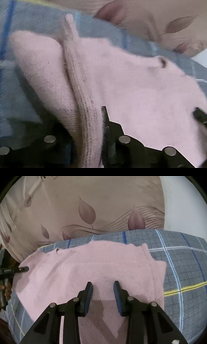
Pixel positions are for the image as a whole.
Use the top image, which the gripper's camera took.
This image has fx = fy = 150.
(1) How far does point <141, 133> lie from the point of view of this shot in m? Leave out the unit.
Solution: 0.191
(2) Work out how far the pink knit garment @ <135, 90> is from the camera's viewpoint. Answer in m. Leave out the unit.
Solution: 0.229
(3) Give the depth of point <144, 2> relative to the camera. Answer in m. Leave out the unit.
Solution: 0.243
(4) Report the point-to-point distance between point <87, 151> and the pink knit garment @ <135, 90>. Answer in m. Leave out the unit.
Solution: 0.161
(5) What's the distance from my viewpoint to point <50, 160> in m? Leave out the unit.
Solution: 0.066
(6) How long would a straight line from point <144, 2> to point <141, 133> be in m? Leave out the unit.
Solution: 0.222
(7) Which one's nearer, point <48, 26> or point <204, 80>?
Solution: point <48, 26>
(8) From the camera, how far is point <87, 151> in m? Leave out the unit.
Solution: 0.081
